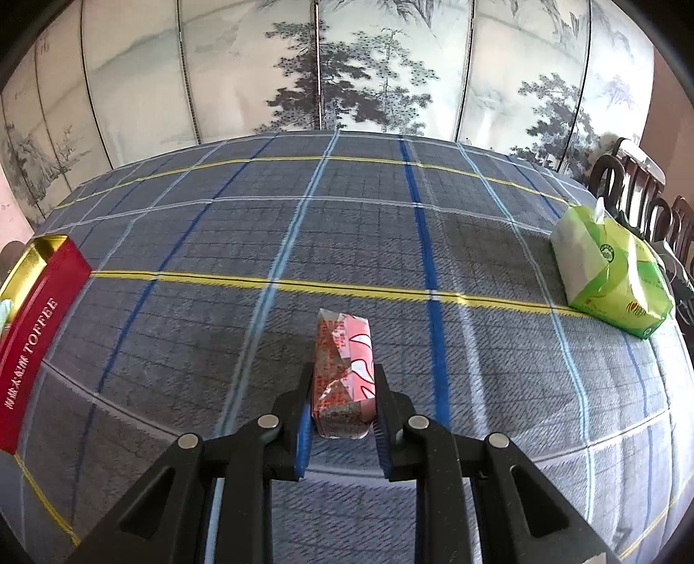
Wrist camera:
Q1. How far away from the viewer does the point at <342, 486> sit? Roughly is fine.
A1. 10 cm

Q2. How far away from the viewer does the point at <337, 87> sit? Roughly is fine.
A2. 64 cm

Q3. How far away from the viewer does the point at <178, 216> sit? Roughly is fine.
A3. 23 cm

